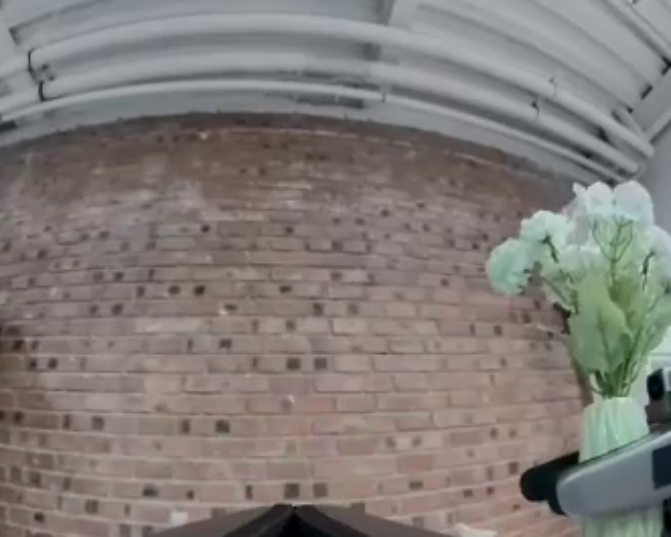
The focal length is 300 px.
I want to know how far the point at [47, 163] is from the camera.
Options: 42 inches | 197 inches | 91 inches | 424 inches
42 inches
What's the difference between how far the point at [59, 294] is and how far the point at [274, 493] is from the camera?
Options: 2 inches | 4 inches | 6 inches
6 inches
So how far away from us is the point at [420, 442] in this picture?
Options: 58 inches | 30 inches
30 inches
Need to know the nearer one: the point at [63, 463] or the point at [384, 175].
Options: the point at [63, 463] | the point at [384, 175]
the point at [63, 463]
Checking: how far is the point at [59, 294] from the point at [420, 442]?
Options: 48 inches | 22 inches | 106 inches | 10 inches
48 inches
